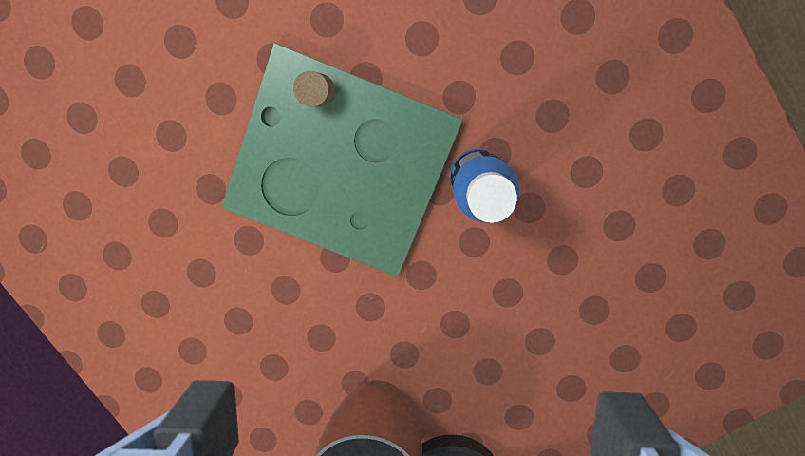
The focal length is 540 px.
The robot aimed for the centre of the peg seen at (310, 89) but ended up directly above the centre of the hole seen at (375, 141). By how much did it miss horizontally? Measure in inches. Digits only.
2.3
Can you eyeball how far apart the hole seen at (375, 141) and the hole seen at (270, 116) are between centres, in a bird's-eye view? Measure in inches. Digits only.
3.4
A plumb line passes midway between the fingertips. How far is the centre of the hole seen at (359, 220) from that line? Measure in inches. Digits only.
2.6
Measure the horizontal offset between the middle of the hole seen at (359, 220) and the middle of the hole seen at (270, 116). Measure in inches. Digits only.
4.3
